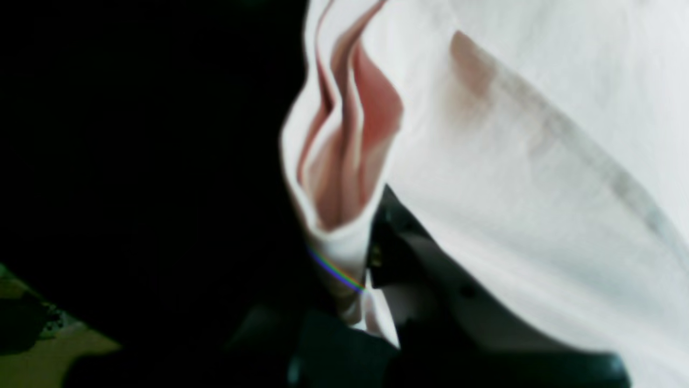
* **depth of the spot at pixel (323,41):** 119mm
* **depth at the spot at pixel (372,226):** 95mm
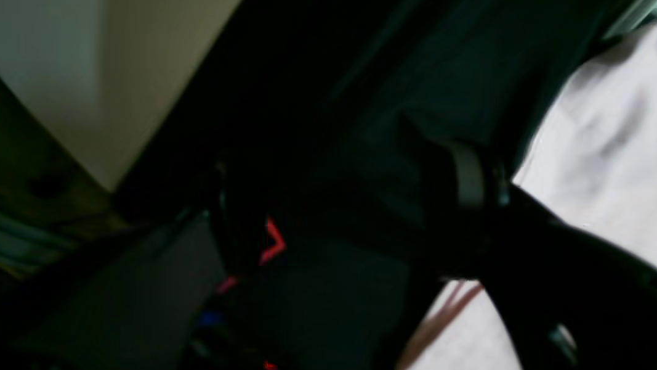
* **depth of the T-shirt located at (630,153):** 253mm
* **depth at the spot at pixel (411,110):** 235mm
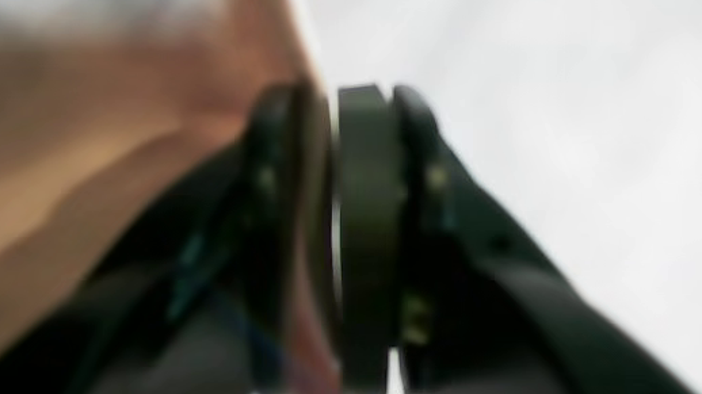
* **depth of the T-shirt located at (672,12):** 170mm
* **depth at the spot at pixel (236,96):** 137mm
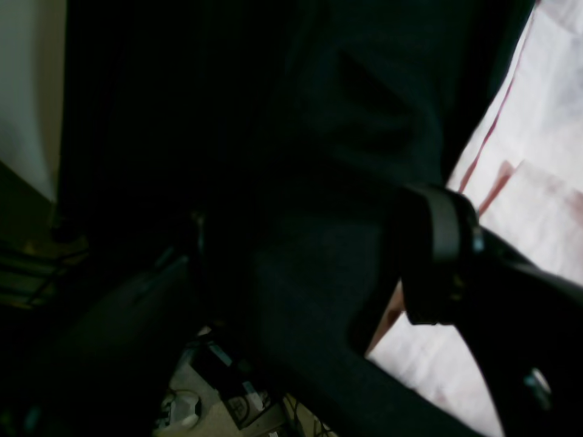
* **depth of the spot at pixel (540,156):** 180mm
* **depth at the spot at pixel (299,182):** 211mm
